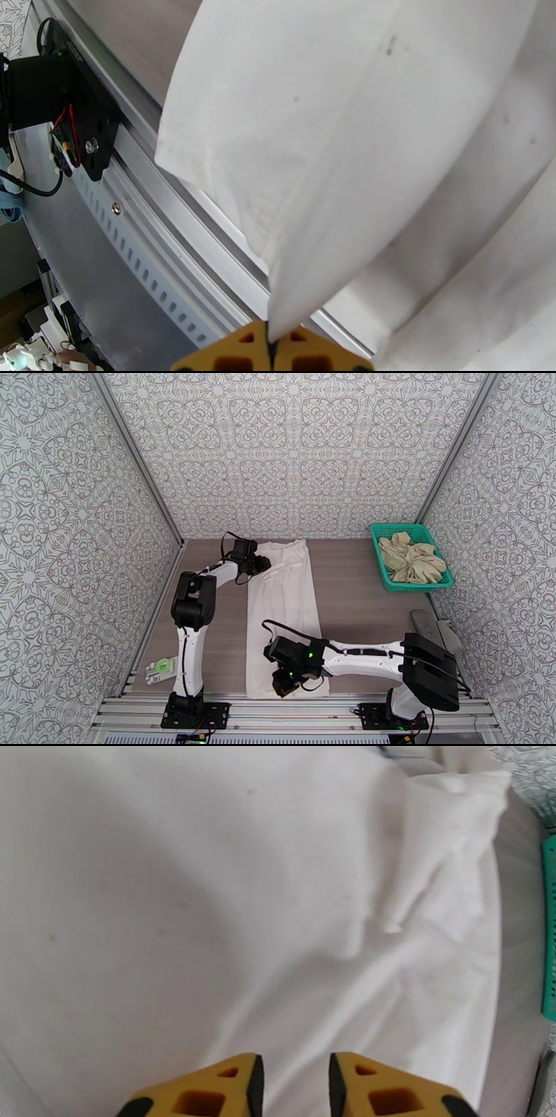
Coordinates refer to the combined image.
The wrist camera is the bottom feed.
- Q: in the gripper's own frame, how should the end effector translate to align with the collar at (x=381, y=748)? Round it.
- Right 5 centimetres, then up 8 centimetres
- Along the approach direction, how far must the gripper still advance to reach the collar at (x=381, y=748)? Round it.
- 13 centimetres
